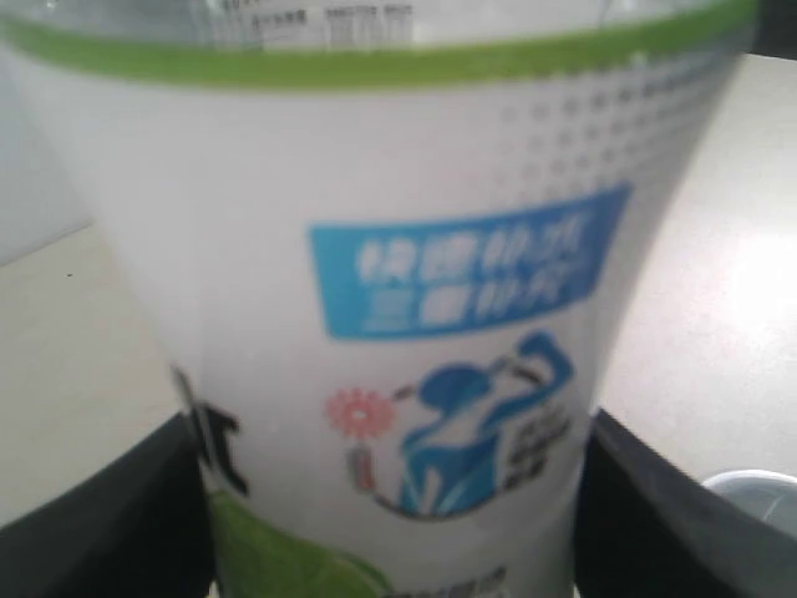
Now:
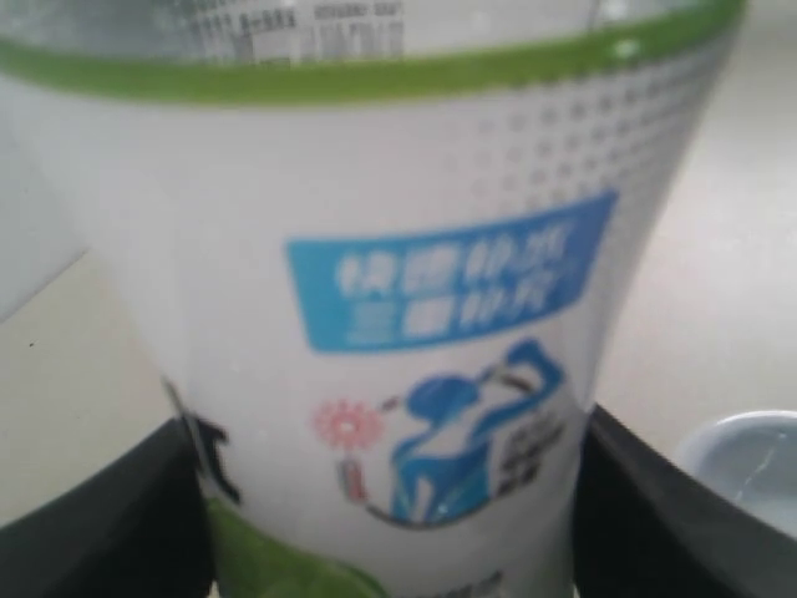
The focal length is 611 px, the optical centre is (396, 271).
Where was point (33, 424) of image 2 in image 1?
[60, 357]
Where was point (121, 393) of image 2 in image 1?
[156, 347]
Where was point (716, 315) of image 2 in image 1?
[748, 405]
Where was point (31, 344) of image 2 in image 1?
[67, 283]
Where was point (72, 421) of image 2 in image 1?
[102, 363]
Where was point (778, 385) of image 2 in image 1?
out of view
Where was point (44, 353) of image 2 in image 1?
[79, 293]
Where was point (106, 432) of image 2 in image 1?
[136, 381]
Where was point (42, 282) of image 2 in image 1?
[84, 228]
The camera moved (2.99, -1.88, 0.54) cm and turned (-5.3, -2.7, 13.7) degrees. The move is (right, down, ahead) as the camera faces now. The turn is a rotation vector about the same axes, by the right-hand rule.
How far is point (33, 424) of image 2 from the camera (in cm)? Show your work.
Match in image 1: (60, 357)
Lens distortion: small
With the camera's turn undone = (60, 357) rotated by (5.3, 2.7, -13.7) degrees = (123, 370)
Parallax in x = 123 - 33 = 90 px
Pixels from centre = 123 - 396 = -273 px
Depth = (focal length * move right - pixels from centre * move ahead) / parallax = (611 * 2.99 - (-273) * 0.54) / 90 = (1826.89 - (-147.42)) / 90 = 1974.31 / 90 = 21.9 cm
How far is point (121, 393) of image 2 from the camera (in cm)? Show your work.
Match in image 1: (156, 347)
Lens distortion: small
With the camera's turn undone = (156, 347) rotated by (5.3, 2.7, -13.7) degrees = (208, 340)
Parallax in x = 208 - 121 = 87 px
Pixels from centre = 208 - 396 = -188 px
Depth = (focal length * move right - pixels from centre * move ahead) / parallax = (611 * 2.99 - (-188) * 0.54) / 87 = (1826.89 - (-101.52)) / 87 = 1928.41 / 87 = 22.2 cm
